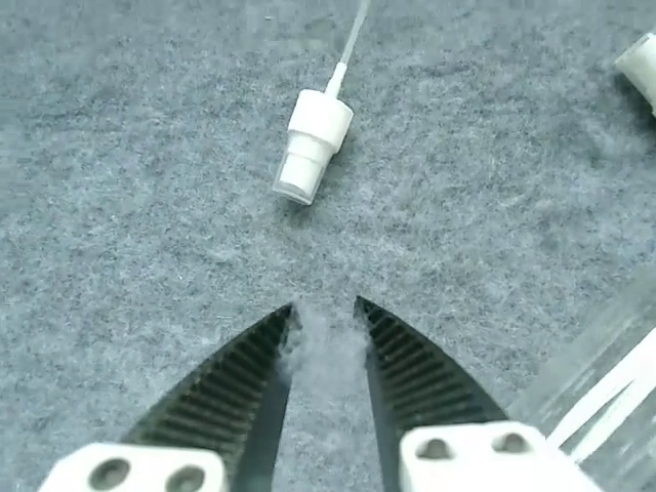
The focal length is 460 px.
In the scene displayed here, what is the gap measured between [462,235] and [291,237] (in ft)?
0.230

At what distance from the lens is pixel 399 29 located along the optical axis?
0.200m

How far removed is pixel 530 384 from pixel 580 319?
0.105 feet

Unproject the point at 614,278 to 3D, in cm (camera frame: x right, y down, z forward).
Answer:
(11.1, 1.2, 17.9)

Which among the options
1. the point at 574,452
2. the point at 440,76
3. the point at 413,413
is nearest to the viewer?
the point at 413,413

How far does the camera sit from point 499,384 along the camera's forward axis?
17.9 cm

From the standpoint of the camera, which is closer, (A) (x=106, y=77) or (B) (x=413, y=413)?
(B) (x=413, y=413)

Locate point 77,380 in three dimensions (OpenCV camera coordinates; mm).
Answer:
(-106, 57, 197)

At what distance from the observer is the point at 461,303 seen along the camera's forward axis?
0.184 m

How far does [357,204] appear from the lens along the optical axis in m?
0.193

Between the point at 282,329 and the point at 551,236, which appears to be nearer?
the point at 282,329

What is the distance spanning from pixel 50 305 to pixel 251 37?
147 millimetres

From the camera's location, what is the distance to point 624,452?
17.2cm

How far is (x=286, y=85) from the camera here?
0.663 ft

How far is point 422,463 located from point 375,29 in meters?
0.180

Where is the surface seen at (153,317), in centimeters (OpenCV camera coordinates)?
(-7.4, 3.0, 19.6)

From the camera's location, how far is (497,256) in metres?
0.185

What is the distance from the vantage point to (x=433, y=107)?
0.638ft

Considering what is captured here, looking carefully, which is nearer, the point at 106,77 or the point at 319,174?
the point at 319,174

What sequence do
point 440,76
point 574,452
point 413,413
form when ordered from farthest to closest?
point 440,76
point 574,452
point 413,413

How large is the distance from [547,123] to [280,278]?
0.414 ft

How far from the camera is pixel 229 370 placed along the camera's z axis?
105 millimetres
